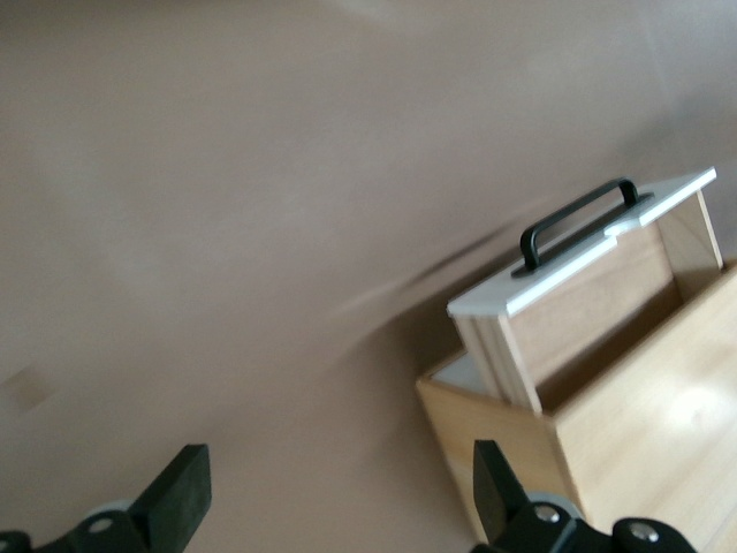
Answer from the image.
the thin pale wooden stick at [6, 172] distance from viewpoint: no thin pale wooden stick in this image
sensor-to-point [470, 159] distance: 57 centimetres
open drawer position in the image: [587, 311]
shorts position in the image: not in frame
